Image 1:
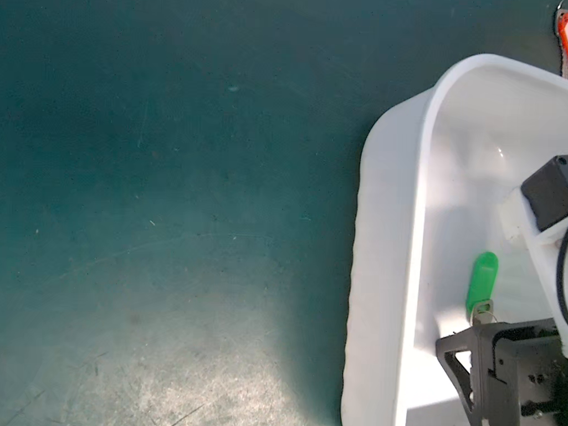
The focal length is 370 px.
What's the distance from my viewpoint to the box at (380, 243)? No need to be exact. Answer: 0.21 meters
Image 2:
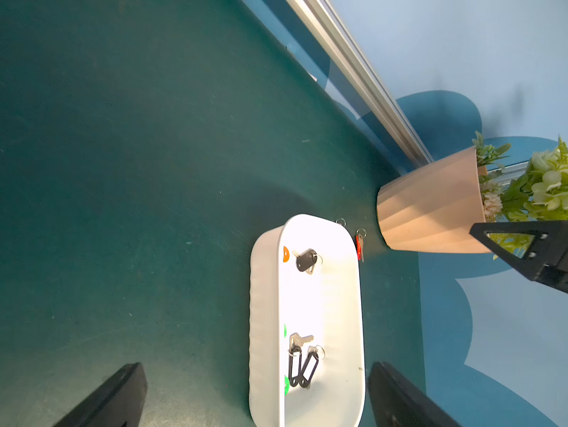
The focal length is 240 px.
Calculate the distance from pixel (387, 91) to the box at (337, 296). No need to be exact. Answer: 0.33 meters
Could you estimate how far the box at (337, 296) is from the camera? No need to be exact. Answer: 0.35 meters
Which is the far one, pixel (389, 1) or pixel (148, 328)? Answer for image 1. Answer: Pixel (389, 1)
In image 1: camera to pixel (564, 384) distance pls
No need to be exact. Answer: 0.19 meters
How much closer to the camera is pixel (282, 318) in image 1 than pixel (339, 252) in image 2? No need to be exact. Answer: 0.13 meters
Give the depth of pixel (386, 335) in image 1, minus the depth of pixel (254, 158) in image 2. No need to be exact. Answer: -0.12 meters
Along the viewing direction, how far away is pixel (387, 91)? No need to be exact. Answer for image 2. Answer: 0.43 meters
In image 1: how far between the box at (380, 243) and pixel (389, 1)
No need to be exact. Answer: 0.15 meters
